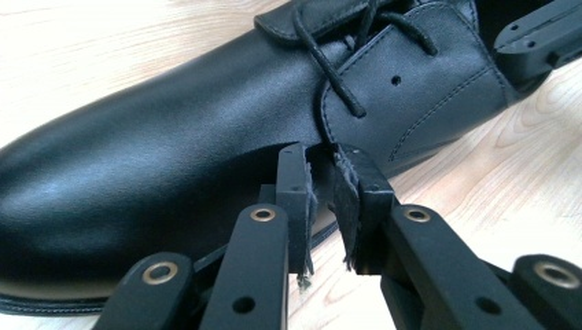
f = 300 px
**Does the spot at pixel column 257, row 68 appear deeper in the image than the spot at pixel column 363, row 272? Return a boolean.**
true

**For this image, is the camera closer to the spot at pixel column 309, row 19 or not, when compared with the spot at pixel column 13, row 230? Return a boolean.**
false

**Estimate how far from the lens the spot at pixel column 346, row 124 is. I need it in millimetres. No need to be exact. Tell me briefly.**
Its depth is about 116 millimeters.

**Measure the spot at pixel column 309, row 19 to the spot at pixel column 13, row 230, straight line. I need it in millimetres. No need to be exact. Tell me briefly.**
approx 117 millimeters

